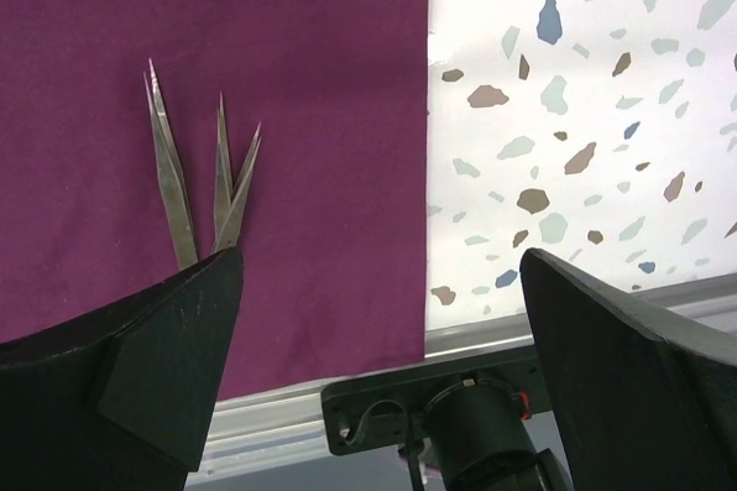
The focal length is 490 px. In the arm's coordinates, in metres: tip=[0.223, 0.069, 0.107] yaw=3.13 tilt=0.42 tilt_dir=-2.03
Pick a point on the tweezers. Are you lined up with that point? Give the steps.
Tweezers: pixel (231, 193)
Where the gripper would land: (344, 143)
Gap right in the picture ≈ -0.055 m
Gap up in the picture ≈ -0.020 m
Picture right, in the arm's axes = (cos(yaw), sin(yaw)) = (cos(3.13), sin(3.13)) = (-1.000, 0.012)
Picture up, in the arm's axes = (-sin(yaw), cos(yaw)) = (-0.012, -1.000)
Move = gap right * picture right + gap up * picture up = -0.055 * (-1.000, 0.012) + (-0.020) * (-0.012, -1.000) = (0.055, 0.019) m
Goal = tip + move = (0.223, 0.069) + (0.055, 0.019) = (0.278, 0.088) m
Distance to move = sqrt(0.055^2 + 0.019^2) = 0.058 m
Lined up (within 0.02 m)? 0.058 >= 0.02, so no
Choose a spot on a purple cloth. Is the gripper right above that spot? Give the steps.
Purple cloth: pixel (281, 3)
Where the gripper would land: (344, 143)
Gap right in the picture ≈ -0.024 m
Gap up in the picture ≈ 0.064 m
Picture right, in the arm's axes = (cos(yaw), sin(yaw)) = (cos(3.13), sin(3.13)) = (-1.000, 0.012)
Picture up, in the arm's axes = (-sin(yaw), cos(yaw)) = (-0.012, -1.000)
Move = gap right * picture right + gap up * picture up = -0.024 * (-1.000, 0.012) + 0.064 * (-0.012, -1.000) = (0.023, -0.064) m
Goal = tip + move = (0.223, 0.069) + (0.023, -0.064) = (0.246, 0.005) m
Distance to move = sqrt(0.023^2 + (-0.064)^2) = 0.068 m
Lined up (within 0.02 m)? 0.068 >= 0.02, so no
